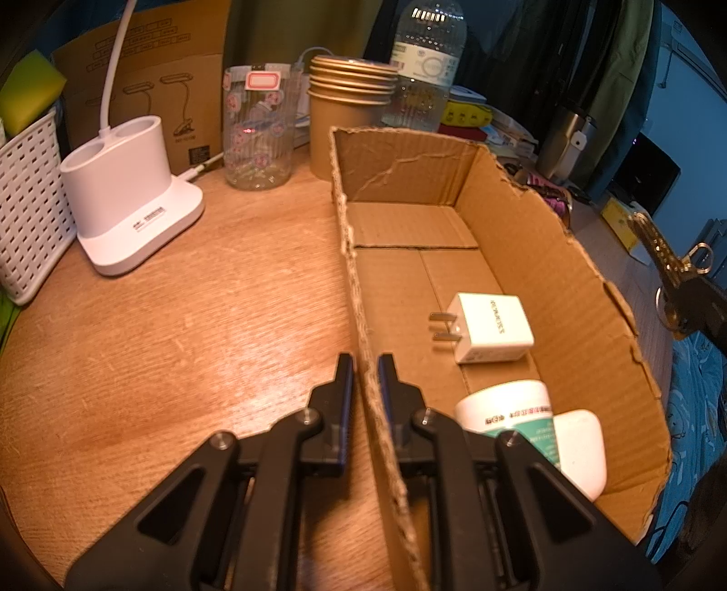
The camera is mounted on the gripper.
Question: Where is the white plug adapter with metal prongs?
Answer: in the open cardboard box

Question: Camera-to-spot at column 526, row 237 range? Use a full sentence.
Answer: From the viewpoint of this photo, the spot at column 526, row 237 is 156 mm away.

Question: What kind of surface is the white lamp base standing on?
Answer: a brown wooden tabletop

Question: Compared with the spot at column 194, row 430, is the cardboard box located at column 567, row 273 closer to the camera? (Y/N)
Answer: N

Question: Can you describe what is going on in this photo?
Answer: A black two-fingered gripper is at the edge of an open cardboard box, with one finger on each side of the box's wall. The box holds a white plug adapter and other white items, and a white lamp base, a clear patterned cup, stacked paper cups and a plastic bottle stand behind or beside it. A bluish room with a curtain and a dark screen can be seen in the background.

